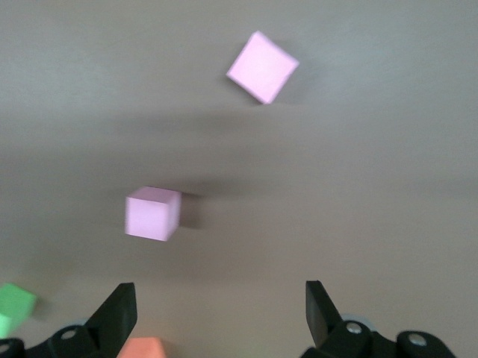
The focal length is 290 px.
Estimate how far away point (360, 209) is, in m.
0.444
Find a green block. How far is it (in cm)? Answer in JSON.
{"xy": [17, 301], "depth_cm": 57.1}
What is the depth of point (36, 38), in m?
0.426
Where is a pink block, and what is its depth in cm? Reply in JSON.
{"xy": [263, 67], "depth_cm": 35.9}
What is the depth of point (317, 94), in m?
0.401
